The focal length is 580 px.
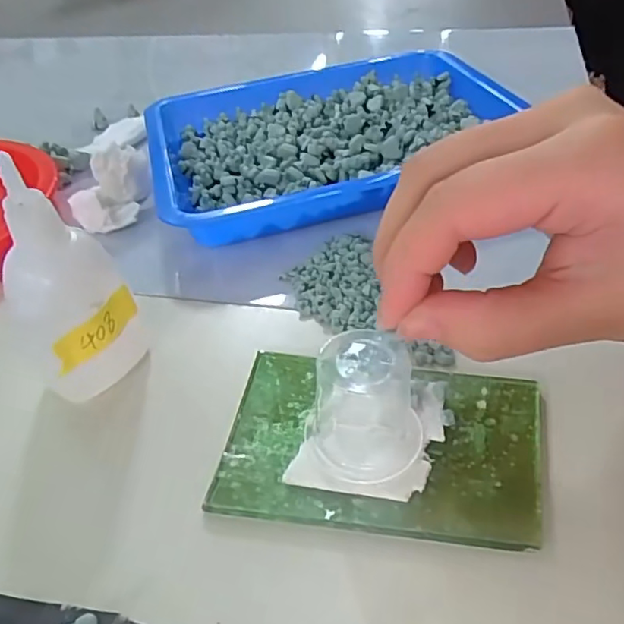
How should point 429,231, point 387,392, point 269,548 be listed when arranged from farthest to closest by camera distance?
1. point 387,392
2. point 269,548
3. point 429,231

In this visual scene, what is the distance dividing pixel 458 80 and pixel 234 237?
200 mm

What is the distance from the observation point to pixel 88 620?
6.31 inches

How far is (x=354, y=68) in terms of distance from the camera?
40.7 centimetres

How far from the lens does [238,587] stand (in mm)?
169

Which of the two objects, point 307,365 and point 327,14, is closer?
point 307,365

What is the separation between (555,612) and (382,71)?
0.36 m

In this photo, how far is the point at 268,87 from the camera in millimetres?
401

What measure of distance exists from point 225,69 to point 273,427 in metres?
0.52

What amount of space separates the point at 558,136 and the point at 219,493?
0.14 meters

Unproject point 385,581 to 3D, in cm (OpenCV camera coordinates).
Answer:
(2.1, 7.7, 16.7)

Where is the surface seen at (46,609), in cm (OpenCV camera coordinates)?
(-7.6, 8.5, 16.7)

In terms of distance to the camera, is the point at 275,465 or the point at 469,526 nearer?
the point at 469,526

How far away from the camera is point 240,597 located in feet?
0.55

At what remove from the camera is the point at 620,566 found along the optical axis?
0.16m

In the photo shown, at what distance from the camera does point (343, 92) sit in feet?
1.32

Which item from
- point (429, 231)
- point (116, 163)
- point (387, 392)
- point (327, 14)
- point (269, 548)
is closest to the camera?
point (429, 231)

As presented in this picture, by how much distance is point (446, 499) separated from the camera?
0.18 metres

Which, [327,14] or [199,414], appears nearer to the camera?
[199,414]

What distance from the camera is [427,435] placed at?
0.19 meters

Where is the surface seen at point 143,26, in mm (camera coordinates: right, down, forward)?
(-205, -348, 710)

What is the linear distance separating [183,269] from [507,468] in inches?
6.93
